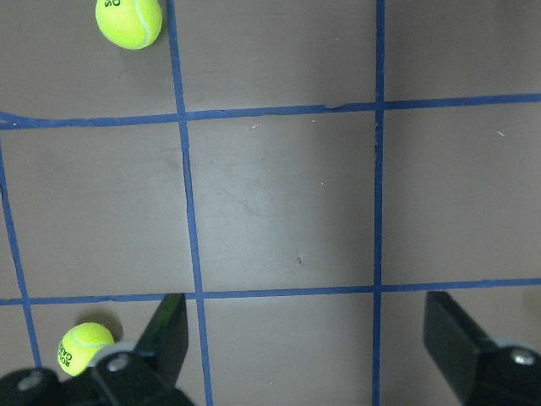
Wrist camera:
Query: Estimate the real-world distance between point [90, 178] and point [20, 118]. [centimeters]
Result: 10.8cm
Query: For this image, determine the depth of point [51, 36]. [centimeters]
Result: 46.1cm
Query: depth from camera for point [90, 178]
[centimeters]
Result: 50.1cm
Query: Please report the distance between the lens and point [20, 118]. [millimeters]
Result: 484mm
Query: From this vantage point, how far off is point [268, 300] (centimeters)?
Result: 53.8cm
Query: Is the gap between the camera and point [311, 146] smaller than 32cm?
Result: no
